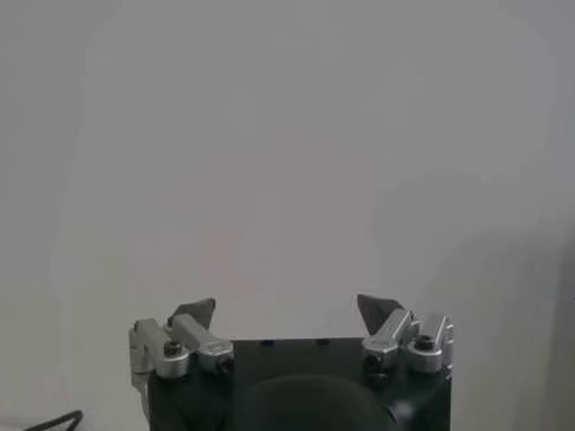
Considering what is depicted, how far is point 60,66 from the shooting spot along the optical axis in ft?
1.670

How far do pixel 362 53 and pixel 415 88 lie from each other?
0.093m

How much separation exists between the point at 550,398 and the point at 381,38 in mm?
578

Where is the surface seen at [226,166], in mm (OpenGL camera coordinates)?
(-83, 65, -523)

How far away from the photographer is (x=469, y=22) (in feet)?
1.958

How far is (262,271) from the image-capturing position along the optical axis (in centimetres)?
51.5

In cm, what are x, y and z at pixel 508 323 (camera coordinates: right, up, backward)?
(32.0, -15.7, -55.8)

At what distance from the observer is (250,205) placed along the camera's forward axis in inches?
20.55

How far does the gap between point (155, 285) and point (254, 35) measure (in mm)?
369

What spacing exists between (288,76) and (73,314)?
427mm

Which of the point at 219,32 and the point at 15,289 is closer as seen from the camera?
the point at 15,289

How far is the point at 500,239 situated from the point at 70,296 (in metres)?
0.599

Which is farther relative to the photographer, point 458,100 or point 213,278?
point 458,100

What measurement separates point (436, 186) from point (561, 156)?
216 mm

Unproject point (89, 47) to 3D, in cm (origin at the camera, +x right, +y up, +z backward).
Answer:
(-26.8, 22.7, -51.6)

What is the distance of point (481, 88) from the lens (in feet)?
1.933

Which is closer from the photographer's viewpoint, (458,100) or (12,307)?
(12,307)

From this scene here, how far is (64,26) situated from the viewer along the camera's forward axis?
51.5 centimetres

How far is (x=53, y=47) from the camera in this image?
0.510m

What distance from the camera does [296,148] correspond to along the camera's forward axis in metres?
0.539

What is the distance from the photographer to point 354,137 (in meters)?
0.552
